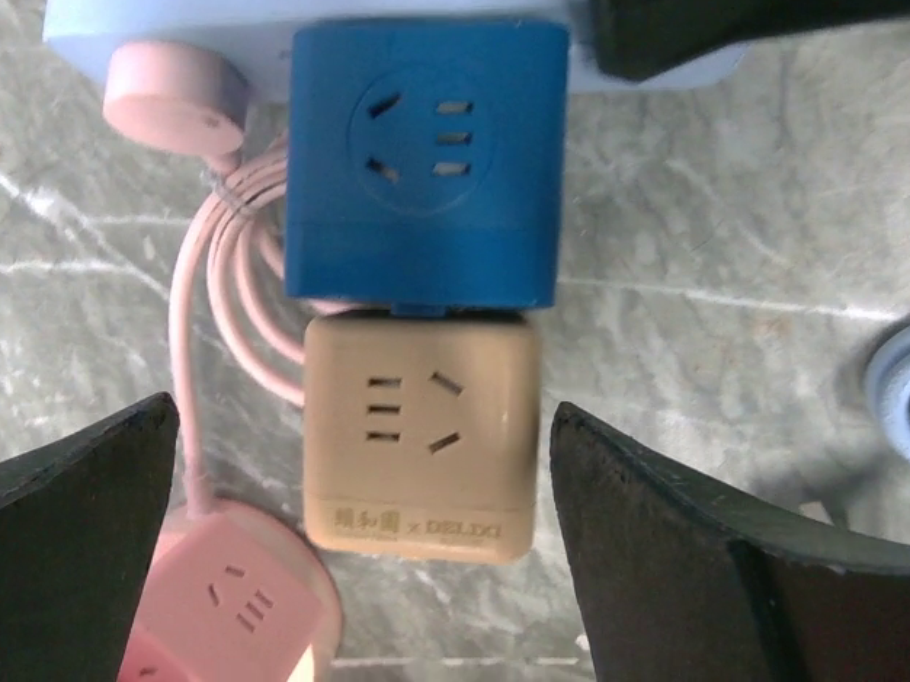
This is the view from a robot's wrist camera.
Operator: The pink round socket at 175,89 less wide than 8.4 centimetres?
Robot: Yes
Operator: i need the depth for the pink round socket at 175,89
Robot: Depth: 159 millimetres.
